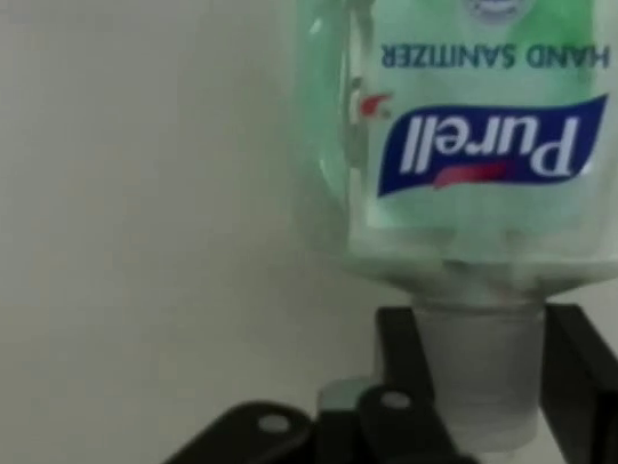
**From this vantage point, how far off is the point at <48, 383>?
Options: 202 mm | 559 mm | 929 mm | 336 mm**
202 mm

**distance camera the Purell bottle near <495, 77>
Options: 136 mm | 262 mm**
136 mm

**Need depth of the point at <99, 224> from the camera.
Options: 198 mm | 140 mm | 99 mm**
198 mm

